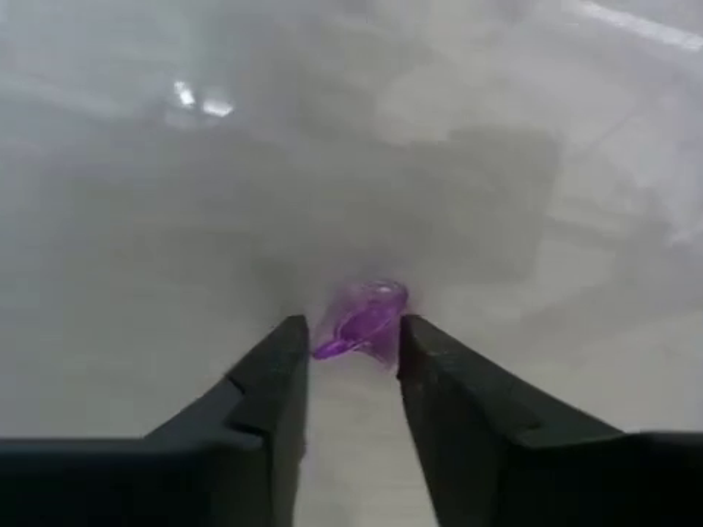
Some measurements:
Where along the depth axis is the purple trinket @ [362, 322], counting from the camera? Use centimetres. Round it. 10 centimetres
Is the gap between the camera and point [453, 133] smaller than 5.5 centimetres? No
Distance of point [443, 456] from the lens? Use centimetres. Round it. 8 centimetres
Now determine: point [117, 104] or point [404, 340], which is farther from the camera? Point [404, 340]
dist point [104, 344] to the purple trinket @ [362, 322]? Use centimetres. Round it. 5 centimetres
I'd like the distance from the camera to point [500, 98]. Use centimetres. Round it. 9 centimetres
How far away from the viewer does point [104, 344] sit? Use centimetres. Round it. 9 centimetres
